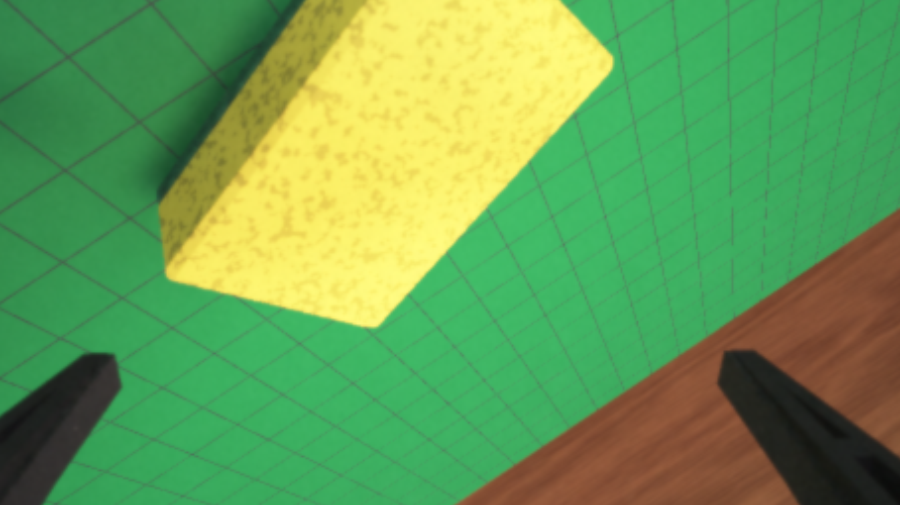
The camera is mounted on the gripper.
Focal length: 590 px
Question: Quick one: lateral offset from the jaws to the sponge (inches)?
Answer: That's 0.4 inches left.

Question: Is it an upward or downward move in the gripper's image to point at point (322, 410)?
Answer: Go down.

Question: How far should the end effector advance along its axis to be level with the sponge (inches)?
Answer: Roughly 1.9 inches ahead of the tips.

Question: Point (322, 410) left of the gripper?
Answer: yes

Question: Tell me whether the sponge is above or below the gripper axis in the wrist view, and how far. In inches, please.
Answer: Go 1.3 inches up.

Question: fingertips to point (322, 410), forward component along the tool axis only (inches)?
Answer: Approximately 4.9 inches.

